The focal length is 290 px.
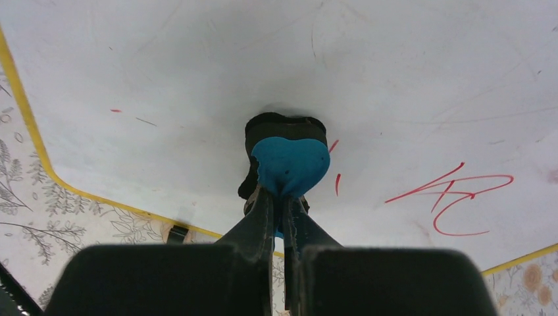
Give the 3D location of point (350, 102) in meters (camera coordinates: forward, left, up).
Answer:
(0.130, -0.031, 0.027)

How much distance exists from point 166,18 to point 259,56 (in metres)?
0.04

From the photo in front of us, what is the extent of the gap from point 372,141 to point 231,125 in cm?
7.4

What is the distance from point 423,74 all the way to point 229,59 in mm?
82

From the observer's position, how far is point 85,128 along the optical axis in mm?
171

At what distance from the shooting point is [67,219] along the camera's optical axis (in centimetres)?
23.1

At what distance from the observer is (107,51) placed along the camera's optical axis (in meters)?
0.13

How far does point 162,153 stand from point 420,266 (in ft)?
0.56

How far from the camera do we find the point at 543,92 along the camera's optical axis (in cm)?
11.7

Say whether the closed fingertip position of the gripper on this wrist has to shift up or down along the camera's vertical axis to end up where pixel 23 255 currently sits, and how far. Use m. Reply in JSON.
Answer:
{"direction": "down", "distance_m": 0.056}

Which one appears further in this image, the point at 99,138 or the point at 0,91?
the point at 0,91

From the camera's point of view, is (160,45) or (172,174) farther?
(172,174)

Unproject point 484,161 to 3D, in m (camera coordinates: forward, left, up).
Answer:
(0.148, -0.106, 0.000)

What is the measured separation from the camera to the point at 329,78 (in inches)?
4.83

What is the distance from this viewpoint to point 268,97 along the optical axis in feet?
0.45

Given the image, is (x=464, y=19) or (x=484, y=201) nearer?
(x=464, y=19)

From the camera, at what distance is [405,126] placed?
137 mm

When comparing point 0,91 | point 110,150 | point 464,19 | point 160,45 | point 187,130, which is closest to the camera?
point 464,19

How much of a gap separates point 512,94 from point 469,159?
4.0cm

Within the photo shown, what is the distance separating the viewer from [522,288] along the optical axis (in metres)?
0.40

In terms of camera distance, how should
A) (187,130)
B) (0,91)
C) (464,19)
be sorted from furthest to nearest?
(0,91) > (187,130) > (464,19)

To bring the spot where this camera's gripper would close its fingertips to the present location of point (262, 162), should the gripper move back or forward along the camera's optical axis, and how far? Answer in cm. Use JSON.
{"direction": "back", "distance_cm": 3.0}

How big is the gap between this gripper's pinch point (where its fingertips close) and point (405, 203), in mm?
85

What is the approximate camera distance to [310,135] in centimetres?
11.9

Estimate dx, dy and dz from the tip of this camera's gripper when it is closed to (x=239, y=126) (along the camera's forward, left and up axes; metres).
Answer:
(0.004, 0.022, 0.036)

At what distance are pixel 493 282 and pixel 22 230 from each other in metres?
0.53

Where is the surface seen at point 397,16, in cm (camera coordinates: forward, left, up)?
(10.0, -4.1, 5.1)
